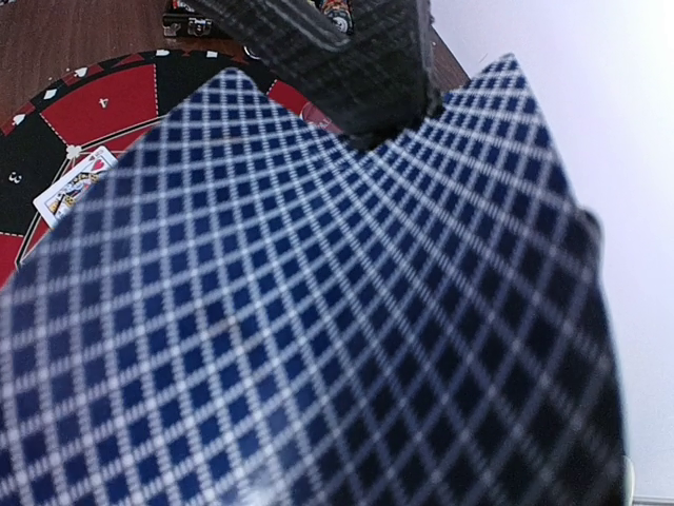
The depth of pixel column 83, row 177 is 10.0 in.
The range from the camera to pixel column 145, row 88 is 11.9 in.
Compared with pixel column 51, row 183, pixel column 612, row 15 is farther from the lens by 2.7 in.
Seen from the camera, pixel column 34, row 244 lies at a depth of 8.7 in.
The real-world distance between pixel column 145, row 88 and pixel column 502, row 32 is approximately 20.4 in.
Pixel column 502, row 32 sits 18.1 in from the camera.
